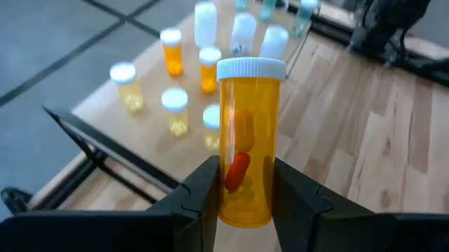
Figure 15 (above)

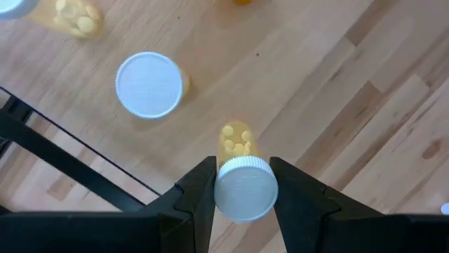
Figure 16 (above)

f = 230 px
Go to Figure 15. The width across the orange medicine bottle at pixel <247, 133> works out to 0.9 in.
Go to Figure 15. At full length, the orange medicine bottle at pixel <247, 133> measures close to 2.5 in.
